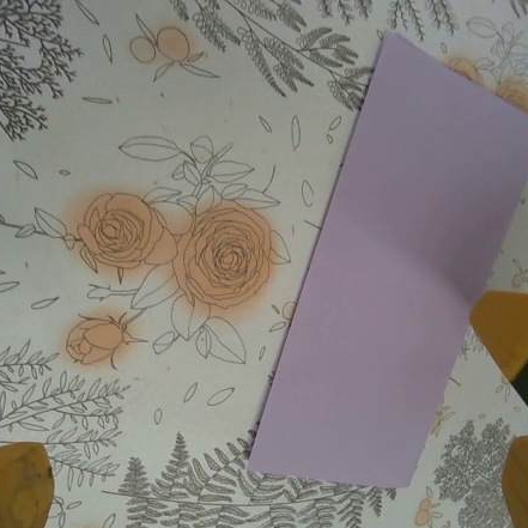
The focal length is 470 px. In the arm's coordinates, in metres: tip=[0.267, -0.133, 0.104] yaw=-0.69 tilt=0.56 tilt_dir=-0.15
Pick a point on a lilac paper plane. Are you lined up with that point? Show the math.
Lilac paper plane: pixel (441, 155)
Spot straight below the gripper: (154, 345)
Gap right in the image ≈ 0.142 m
Gap up in the image ≈ 0.074 m
Image right, in the arm's axes = (cos(yaw), sin(yaw)) = (cos(-0.69), sin(-0.69)) = (0.771, -0.637)
Image up, in the arm's axes = (-sin(yaw), cos(yaw)) = (0.637, 0.771)
Move = gap right × image right + gap up × image up = 0.142 × (0.771, -0.637) + 0.074 × (0.637, 0.771) = (0.157, -0.033) m
Goal = tip + move = (0.267, -0.133) + (0.157, -0.033) = (0.424, -0.166) m
Distance to move = √(0.157² + (-0.033)²) = 0.160 m
Lined up (within 0.02 m)? 0.160 ≥ 0.02, so no
